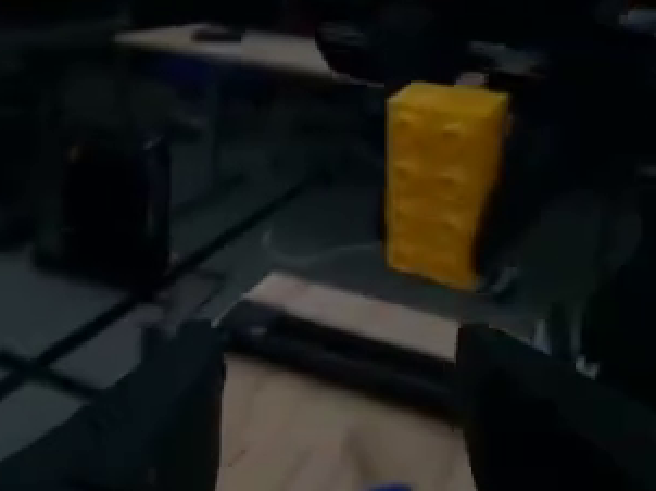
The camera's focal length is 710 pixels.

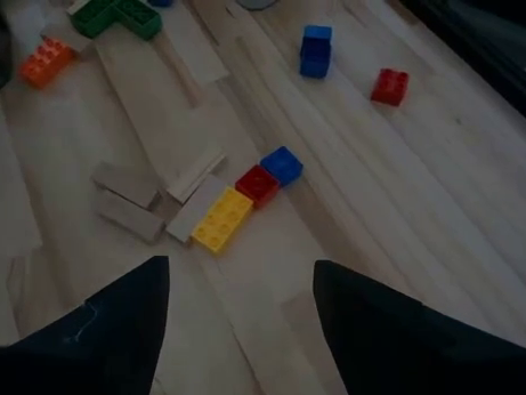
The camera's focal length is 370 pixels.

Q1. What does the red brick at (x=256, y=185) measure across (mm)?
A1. about 36 millimetres

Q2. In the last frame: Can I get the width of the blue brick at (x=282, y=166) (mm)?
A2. about 37 millimetres

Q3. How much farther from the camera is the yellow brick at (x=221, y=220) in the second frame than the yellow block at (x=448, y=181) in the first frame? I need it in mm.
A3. 142 millimetres

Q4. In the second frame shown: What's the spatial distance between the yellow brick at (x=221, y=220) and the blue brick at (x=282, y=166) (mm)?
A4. about 85 millimetres

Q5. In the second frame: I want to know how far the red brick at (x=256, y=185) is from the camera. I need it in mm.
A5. about 369 millimetres

